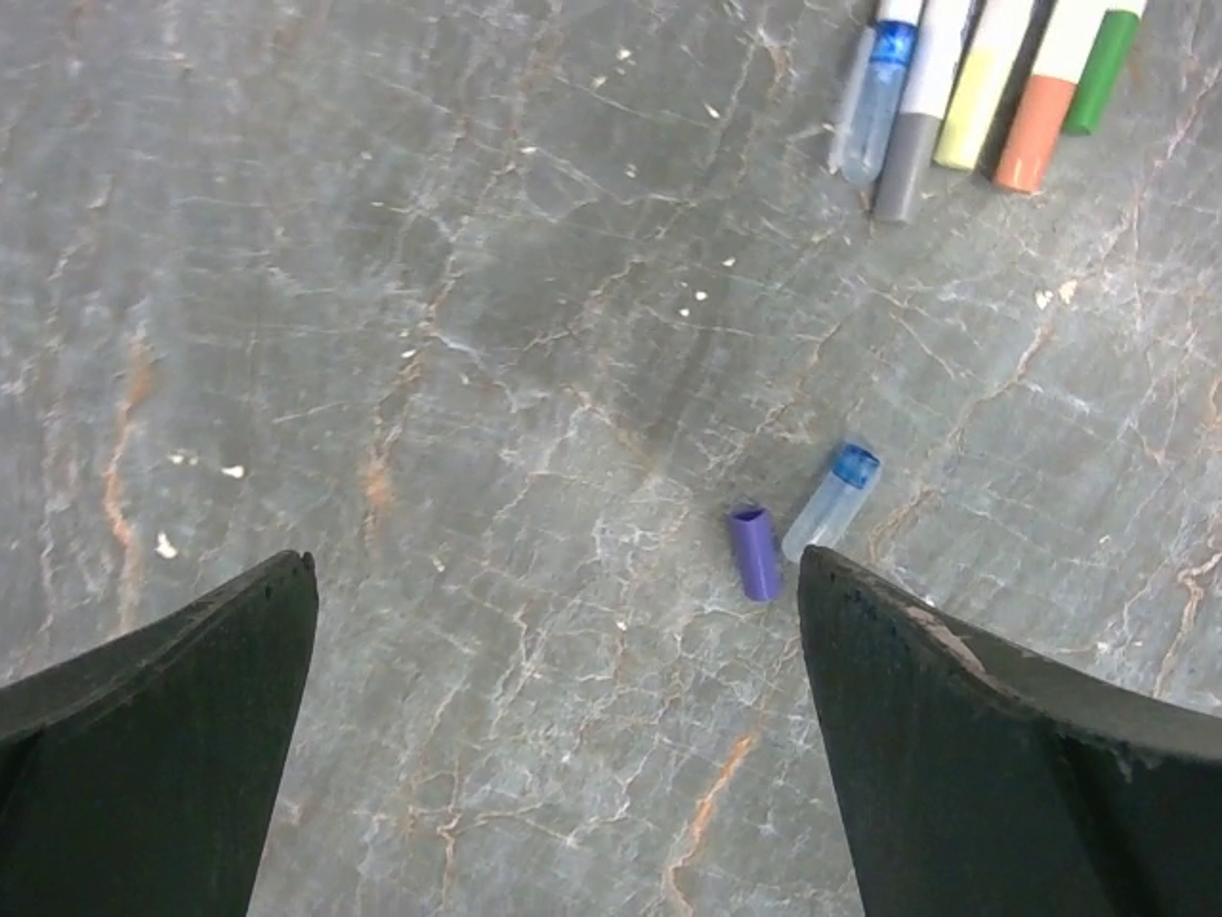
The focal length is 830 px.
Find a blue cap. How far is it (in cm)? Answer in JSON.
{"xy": [745, 520], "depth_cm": 27.5}
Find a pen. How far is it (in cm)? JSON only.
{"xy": [930, 77], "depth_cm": 23.2}
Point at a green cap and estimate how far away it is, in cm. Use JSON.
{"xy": [1110, 48], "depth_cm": 22.4}
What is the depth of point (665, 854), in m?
0.328
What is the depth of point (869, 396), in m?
0.268
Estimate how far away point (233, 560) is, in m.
0.324
